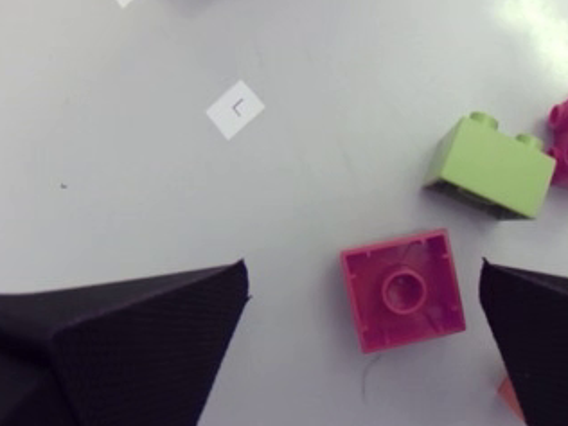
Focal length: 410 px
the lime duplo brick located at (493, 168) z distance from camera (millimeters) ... 99
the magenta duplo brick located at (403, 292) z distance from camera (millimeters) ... 116
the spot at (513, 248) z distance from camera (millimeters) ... 127
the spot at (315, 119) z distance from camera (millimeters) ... 140
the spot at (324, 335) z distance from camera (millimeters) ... 139
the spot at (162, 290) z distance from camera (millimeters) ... 75
